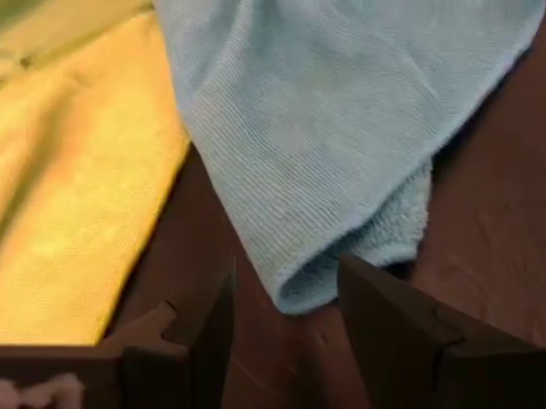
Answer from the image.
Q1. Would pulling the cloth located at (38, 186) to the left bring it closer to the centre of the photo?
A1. No.

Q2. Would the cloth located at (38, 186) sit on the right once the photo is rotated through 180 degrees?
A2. Yes.

